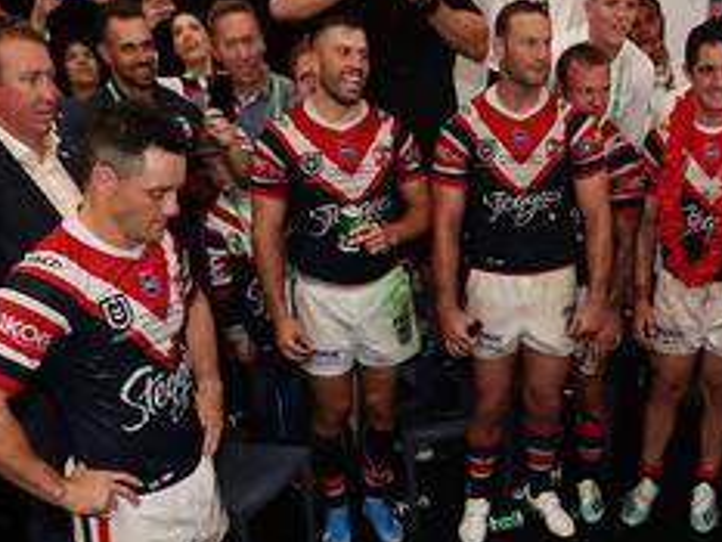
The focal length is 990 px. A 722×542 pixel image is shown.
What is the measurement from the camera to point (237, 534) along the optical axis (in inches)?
150

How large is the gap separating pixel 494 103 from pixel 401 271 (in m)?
0.77

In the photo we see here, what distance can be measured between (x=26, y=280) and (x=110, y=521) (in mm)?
679

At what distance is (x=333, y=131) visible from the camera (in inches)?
151

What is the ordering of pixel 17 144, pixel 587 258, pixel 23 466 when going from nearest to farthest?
1. pixel 23 466
2. pixel 17 144
3. pixel 587 258

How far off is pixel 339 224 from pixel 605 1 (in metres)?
1.60

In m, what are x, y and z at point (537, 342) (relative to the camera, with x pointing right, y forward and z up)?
(0.73, 4.00, -0.29)

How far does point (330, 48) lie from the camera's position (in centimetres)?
369

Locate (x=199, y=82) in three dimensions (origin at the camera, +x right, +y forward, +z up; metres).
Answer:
(-0.74, 5.05, 0.90)

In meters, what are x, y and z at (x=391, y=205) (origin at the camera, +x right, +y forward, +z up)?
(0.14, 4.04, 0.26)

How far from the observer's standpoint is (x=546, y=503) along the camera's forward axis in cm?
430

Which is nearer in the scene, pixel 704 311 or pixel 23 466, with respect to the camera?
pixel 23 466

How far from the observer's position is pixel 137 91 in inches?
182

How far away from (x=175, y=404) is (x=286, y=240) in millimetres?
1308

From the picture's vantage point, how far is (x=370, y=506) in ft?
14.3

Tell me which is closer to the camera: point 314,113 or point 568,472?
point 314,113

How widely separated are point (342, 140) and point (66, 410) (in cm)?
150

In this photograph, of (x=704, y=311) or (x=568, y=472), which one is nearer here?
(x=704, y=311)

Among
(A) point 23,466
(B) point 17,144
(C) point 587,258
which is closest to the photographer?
(A) point 23,466

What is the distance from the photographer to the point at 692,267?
3948 millimetres

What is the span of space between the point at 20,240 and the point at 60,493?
41.0 inches

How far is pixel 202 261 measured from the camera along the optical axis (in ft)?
14.7

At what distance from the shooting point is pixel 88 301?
267cm
